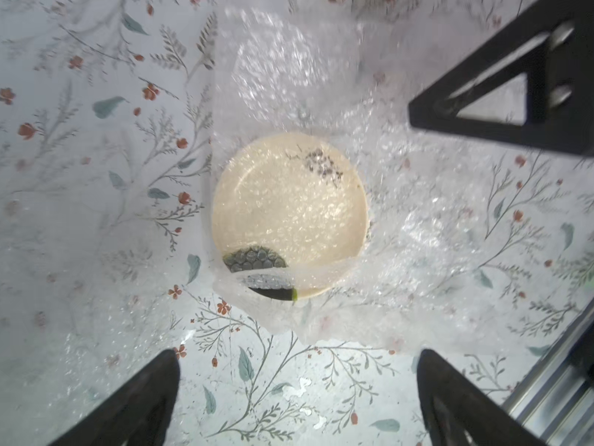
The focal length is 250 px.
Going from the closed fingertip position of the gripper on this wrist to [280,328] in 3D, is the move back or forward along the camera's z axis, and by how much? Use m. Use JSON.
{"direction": "forward", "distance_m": 0.156}

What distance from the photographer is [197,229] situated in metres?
0.256

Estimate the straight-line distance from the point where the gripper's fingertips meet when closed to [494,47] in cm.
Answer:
15.0

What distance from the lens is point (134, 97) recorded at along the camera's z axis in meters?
0.262

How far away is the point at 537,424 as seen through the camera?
0.251 metres

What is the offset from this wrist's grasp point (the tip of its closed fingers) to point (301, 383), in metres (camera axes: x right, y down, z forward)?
(0.002, 0.100, 0.153)

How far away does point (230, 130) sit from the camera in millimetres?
262

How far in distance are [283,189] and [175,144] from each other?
4.70 inches

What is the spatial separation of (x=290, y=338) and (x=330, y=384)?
0.058 metres

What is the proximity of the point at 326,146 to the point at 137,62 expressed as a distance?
21.6cm

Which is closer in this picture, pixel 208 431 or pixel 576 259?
pixel 208 431

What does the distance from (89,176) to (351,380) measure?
12.87 inches

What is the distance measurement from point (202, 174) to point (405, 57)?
0.249m

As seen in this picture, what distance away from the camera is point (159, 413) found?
0.261 ft

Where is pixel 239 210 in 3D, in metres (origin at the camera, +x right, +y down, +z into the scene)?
(-0.059, -0.012, 0.257)

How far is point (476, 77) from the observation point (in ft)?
0.386

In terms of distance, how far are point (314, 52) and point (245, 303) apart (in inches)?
10.19

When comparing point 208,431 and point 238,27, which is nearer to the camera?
point 208,431

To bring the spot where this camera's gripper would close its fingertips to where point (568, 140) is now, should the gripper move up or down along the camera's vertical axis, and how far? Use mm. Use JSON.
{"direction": "up", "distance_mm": 81}

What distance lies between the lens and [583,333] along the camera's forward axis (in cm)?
25.9

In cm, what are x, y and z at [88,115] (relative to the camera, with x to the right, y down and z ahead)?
(-21.4, -10.4, 26.0)

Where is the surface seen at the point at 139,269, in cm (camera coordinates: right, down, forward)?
(-15.6, 4.3, 25.2)

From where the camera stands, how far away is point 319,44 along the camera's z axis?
268mm

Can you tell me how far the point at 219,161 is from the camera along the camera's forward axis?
0.260 m
